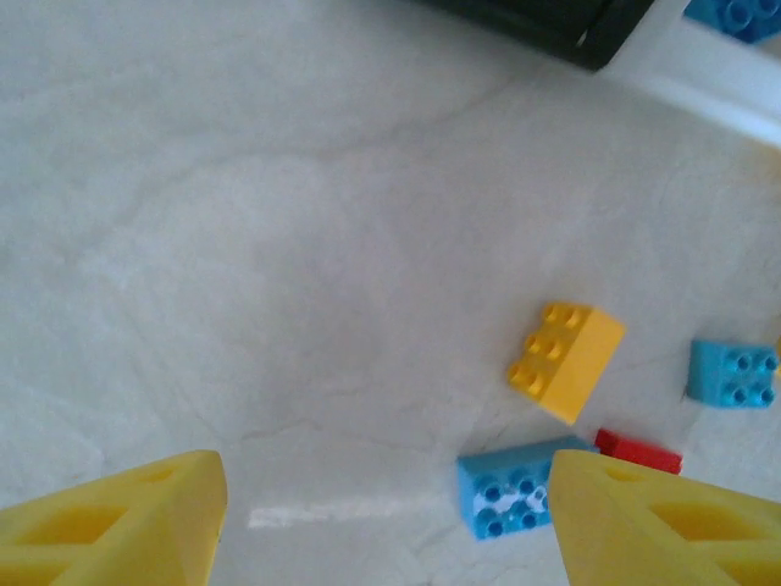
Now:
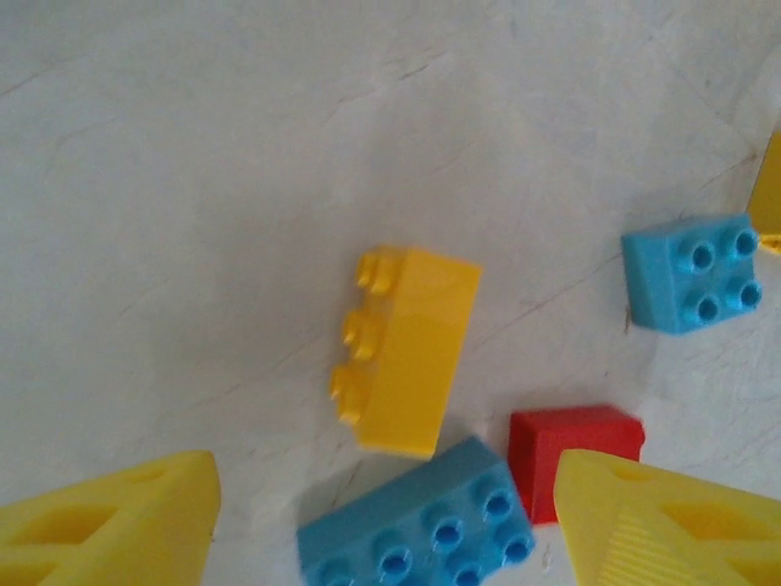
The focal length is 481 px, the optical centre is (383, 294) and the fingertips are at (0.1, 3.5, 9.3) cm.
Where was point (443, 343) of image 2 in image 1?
[596, 362]
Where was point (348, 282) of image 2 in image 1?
[535, 317]
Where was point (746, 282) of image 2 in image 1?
[765, 388]
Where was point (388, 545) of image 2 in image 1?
[524, 474]
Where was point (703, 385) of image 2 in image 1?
[721, 453]
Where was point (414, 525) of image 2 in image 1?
[539, 469]
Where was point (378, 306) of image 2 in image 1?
[565, 333]
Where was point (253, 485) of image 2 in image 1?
[444, 420]
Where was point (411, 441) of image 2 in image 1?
[565, 411]
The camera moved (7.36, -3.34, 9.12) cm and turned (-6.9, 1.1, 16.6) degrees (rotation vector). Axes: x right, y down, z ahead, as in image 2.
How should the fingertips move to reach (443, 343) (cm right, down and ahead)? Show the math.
In image 1: (596, 362)
Lens distortion: small
Corrected for the turn = (596, 362) rotated by (6.9, -1.1, -16.6) degrees = (587, 243)
Shift in x = 587 − 443 = 144 px
Pixels from centre = 587 − 383 = 204 px
Depth = (focal length × move right − pixels from centre × move ahead) ÷ shift = (481 × 7.36 − 204 × 9.12) ÷ 144 = (3540.16 − 1860.48) ÷ 144 = 1679.68 ÷ 144 = 11.7 cm
Right of the camera = (x − centre x) × depth ÷ focal length = (443 − 383) × 11.7 ÷ 481 = 1.5 cm
Down from the camera = (y − centre y) × depth ÷ focal length = (343 − 294) × 11.7 ÷ 481 = 1.2 cm
From the fingertips = (right, down, depth) − fingertips = (1.5, 1.2, 11.7) − (0.1, 3.5, 9.3) = (1.4, -2.3, 2.4) cm
Would the fingertips close on that exact spot? no
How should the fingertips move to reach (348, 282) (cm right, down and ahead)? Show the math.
In image 1: (535, 317)
Lens distortion: small
Corrected for the turn = (535, 317) rotated by (6.9, -1.1, -16.6) degrees = (518, 217)
Shift in x = 518 − 348 = 170 px
Pixels from centre = 518 − 383 = 135 px
Depth = (focal length × move right − pixels from centre × move ahead) ÷ shift = (481 × 7.36 − 135 × 9.12) ÷ 170 = (3540.16 − 1231.2) ÷ 170 = 2308.96 ÷ 170 = 13.6 cm
Right of the camera = (x − centre x) × depth ÷ focal length = (348 − 383) × 13.6 ÷ 481 = -1.0 cm
Down from the camera = (y − centre y) × depth ÷ focal length = (282 − 294) × 13.6 ÷ 481 = -0.3 cm
From the fingertips = (right, down, depth) − fingertips = (-1.0, -0.3, 13.6) − (0.1, 3.5, 9.3) = (-1.1, -3.8, 4.3) cm
Would the fingertips close on that exact spot? no
